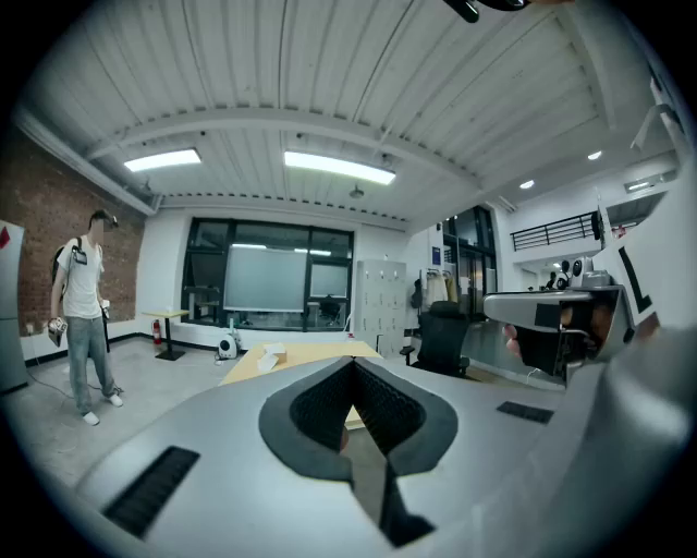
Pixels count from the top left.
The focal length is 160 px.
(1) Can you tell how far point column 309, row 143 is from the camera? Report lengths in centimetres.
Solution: 152.5 centimetres
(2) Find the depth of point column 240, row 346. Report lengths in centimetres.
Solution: 248.1 centimetres
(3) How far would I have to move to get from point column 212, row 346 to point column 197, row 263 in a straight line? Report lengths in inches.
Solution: 65.4 inches
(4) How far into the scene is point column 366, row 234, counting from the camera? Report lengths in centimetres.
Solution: 331.8 centimetres
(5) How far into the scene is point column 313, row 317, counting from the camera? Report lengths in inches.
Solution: 126.9 inches
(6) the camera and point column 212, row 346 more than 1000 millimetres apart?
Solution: yes
